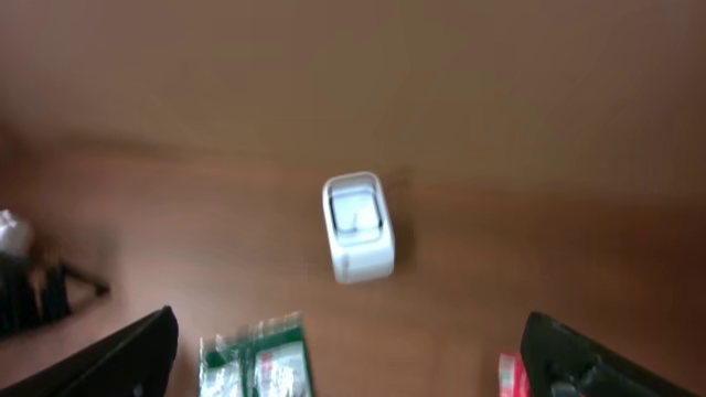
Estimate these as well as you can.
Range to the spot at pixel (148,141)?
Roughly 75.9 cm
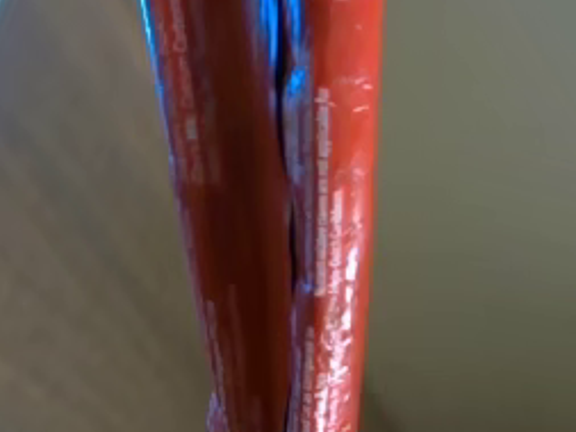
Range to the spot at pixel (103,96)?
Roughly 26.5 cm
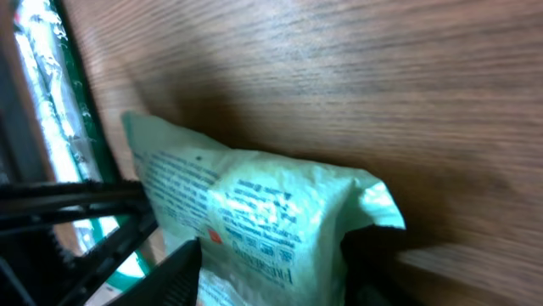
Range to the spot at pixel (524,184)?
Roughly 5.9 cm
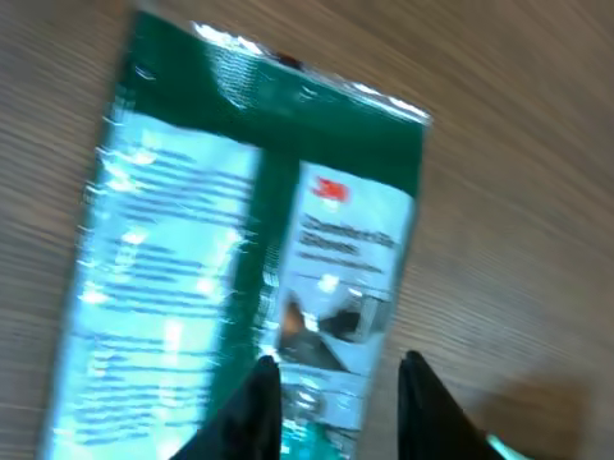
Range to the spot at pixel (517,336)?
Roughly 24.5 cm
